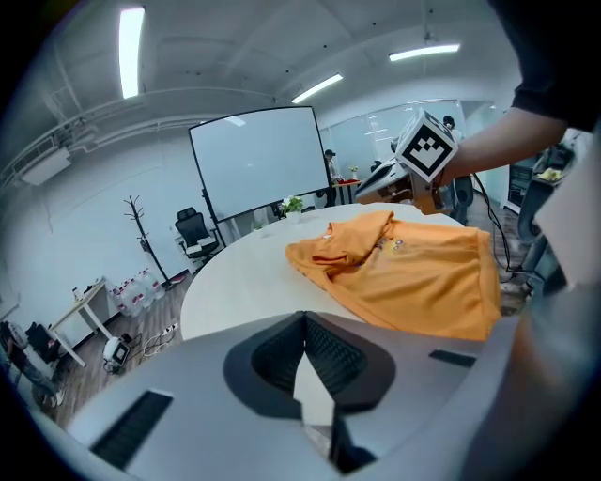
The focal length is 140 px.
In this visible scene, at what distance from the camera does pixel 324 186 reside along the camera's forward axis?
143.9cm

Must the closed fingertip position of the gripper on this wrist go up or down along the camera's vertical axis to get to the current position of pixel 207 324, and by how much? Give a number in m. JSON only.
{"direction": "down", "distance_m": 0.117}

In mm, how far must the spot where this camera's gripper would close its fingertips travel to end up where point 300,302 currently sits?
155

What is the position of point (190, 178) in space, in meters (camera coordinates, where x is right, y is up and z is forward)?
(-2.186, 1.279, 2.240)

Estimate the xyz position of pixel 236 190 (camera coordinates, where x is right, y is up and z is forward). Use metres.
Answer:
(-0.567, 0.462, 1.144)

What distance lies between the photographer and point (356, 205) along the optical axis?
83.3cm

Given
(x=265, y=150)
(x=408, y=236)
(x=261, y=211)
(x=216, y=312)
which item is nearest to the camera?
(x=216, y=312)

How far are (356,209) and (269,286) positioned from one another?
25.56 inches

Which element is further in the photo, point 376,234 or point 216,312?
point 376,234

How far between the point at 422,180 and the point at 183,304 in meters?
0.592

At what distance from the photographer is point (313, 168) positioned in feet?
4.372

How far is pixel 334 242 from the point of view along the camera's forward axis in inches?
14.92

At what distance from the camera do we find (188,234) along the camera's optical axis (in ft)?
6.879

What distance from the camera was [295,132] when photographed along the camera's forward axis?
1.154 meters

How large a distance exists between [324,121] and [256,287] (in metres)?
4.631

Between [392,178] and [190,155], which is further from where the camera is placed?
[190,155]

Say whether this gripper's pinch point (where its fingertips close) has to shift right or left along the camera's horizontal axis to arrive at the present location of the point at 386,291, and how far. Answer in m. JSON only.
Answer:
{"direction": "right", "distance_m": 0.136}

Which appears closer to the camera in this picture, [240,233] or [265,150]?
[265,150]

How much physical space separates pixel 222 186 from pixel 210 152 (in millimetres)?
314

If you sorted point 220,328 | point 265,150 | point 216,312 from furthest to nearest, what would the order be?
point 265,150
point 216,312
point 220,328

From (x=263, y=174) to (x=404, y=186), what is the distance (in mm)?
1234

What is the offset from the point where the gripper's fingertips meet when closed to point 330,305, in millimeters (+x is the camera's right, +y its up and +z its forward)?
(43, -57, 119)

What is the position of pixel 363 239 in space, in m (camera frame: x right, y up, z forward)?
(0.167, 0.008, 0.351)

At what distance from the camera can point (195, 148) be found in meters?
0.899

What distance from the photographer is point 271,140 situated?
111.0cm

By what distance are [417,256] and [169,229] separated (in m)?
3.198

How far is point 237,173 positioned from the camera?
1102 millimetres
